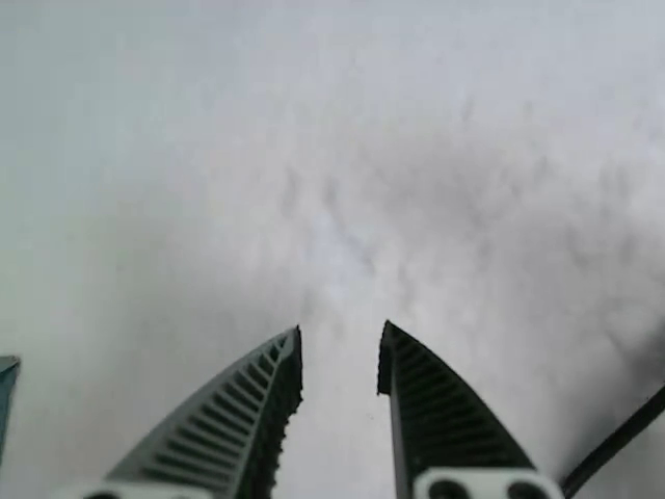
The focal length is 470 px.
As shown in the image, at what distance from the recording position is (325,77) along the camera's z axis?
0.205m

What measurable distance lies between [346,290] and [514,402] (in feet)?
0.228

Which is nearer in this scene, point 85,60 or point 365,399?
point 365,399

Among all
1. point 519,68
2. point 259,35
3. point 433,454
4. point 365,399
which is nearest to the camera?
point 433,454

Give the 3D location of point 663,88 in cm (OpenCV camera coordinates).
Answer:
(13.1, -5.9, 18.0)

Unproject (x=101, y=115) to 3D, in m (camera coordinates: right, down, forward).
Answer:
(-0.102, -0.059, 0.219)

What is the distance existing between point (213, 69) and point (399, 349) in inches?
6.31

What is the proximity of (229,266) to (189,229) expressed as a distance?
25 mm

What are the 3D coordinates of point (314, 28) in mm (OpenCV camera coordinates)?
(-3, -96, 211)

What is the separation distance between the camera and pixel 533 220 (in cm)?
17.6

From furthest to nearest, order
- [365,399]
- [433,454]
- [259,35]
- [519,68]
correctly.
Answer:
1. [259,35]
2. [519,68]
3. [365,399]
4. [433,454]

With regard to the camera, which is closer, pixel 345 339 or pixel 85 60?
pixel 345 339

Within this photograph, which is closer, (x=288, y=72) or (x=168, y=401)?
(x=168, y=401)

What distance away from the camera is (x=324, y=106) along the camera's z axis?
202 mm

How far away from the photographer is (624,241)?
0.170 metres

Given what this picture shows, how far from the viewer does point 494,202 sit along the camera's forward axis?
7.10 inches

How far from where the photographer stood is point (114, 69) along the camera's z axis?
22.5 centimetres

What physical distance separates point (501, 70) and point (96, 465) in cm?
22.1

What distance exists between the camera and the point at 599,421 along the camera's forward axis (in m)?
0.157

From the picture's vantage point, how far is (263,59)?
21.2cm

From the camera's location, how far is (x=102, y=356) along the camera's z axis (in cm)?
19.0

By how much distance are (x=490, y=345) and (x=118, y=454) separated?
143mm

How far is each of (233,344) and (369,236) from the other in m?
0.067
